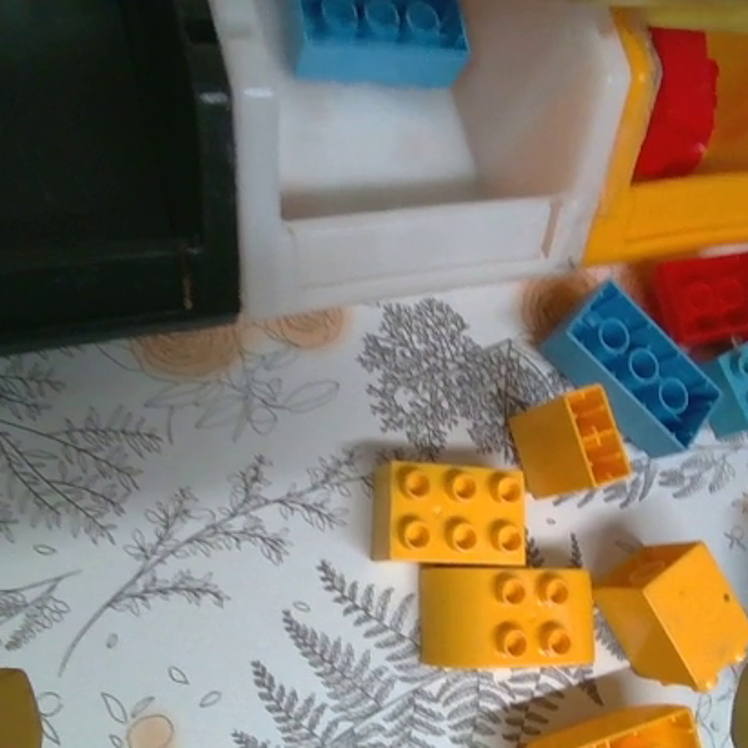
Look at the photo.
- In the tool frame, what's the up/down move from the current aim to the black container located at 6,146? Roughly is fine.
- Up by 6 cm
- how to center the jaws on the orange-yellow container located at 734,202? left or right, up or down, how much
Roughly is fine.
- Right by 13 cm; up by 4 cm
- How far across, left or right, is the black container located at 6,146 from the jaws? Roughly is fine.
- Left by 12 cm
